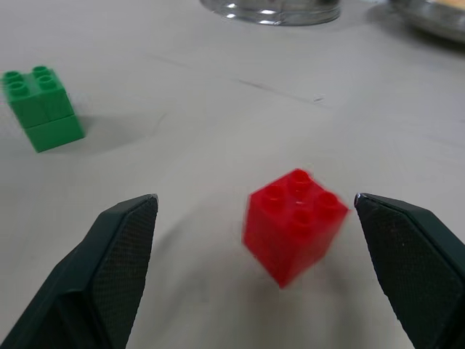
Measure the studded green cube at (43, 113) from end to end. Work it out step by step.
Actual span ≈ 4.4 cm
Endpoints: (27, 74), (57, 145)
Apparent span = sqrt((57 - 27)^2 + (145 - 74)^2) = 77 px
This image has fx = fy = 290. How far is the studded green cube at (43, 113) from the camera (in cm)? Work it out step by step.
Depth = focal length * actual span / apparent span = 290 * 4.4 / 77 = 16.6 cm
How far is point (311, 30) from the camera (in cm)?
32.6
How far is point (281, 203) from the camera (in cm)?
10.8
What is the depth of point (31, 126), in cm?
16.5
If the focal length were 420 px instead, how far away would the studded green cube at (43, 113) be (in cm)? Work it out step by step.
Depth = focal length * actual span / apparent span = 420 * 4.4 / 77 = 24.0 cm
